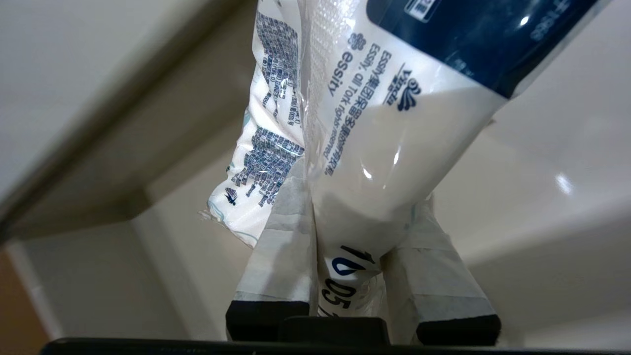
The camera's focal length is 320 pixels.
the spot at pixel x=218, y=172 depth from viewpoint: 42.0 centimeters
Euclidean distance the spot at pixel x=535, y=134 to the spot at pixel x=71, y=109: 40.7 centimeters
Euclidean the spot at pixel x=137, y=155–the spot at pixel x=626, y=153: 46.2 centimeters
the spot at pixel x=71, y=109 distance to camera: 26.0 centimeters
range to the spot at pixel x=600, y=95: 27.1 centimeters
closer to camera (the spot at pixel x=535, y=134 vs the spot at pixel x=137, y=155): the spot at pixel x=535, y=134
